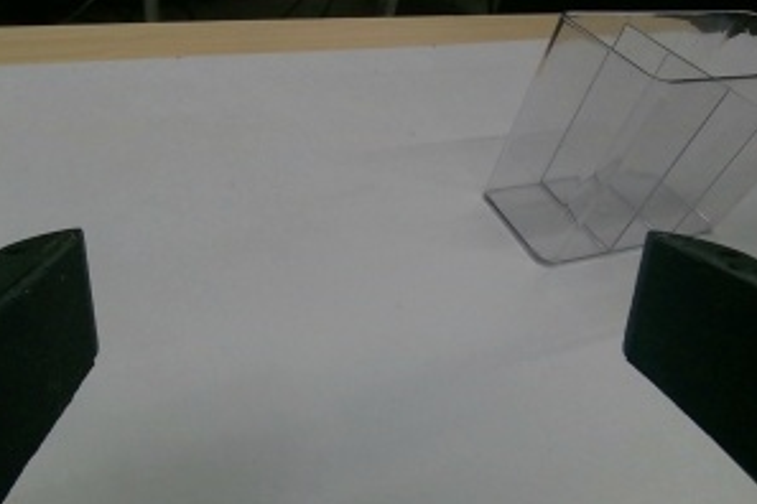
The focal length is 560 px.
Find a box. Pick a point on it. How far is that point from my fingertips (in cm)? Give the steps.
Where the fingertips would meet: pixel (373, 254), depth ≈ 11.2 cm
Box: pixel (651, 141), depth ≈ 22.8 cm
Forward = object depth − fingertip depth = 22.8 − 11.2 = 11.6 cm
Right of the fingertips ≈ 12.6 cm
Down from the fingertips ≈ -4.5 cm
Straight-line distance = √(forward² + right² + down²) = √(11.6² + 12.6² + (-4.5)²) = 17.7 cm
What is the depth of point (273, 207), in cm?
27.9
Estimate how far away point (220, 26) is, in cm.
45.3
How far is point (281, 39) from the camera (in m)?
0.453
